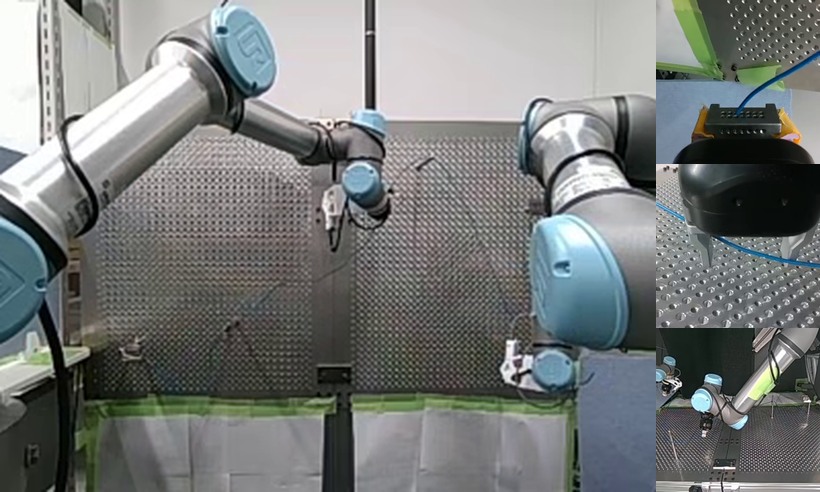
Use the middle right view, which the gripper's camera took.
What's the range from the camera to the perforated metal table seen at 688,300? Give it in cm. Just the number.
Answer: 19.9
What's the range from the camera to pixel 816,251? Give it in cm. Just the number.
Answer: 33.1
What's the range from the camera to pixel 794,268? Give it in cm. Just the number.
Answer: 27.9
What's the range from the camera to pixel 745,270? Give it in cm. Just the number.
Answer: 25.6
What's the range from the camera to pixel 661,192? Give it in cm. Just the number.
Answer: 46.1
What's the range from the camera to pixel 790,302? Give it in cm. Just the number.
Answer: 21.8
